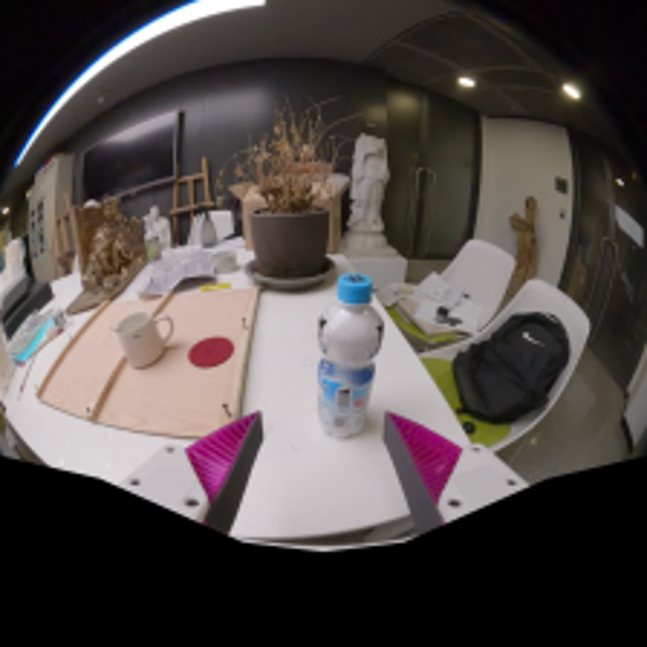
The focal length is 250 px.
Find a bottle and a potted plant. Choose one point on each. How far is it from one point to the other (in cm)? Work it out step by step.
Bottle: pixel (350, 333), depth ≈ 22.3 cm
Potted plant: pixel (290, 166), depth ≈ 61.7 cm
Offset in the image plane ≈ 47.2 cm
Depth offset = 61.7 − 22.3 = 39.4 cm
Distance = √(offset in the image plane² + depth offset²) = √(47.2² + 39.4²) = 61.5 cm
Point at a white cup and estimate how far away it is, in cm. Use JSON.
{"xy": [142, 345], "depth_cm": 36.4}
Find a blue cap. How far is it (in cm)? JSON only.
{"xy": [350, 287], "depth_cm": 21.4}
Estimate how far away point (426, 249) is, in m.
3.354
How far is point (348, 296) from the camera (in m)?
0.218
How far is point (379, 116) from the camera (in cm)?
214.0
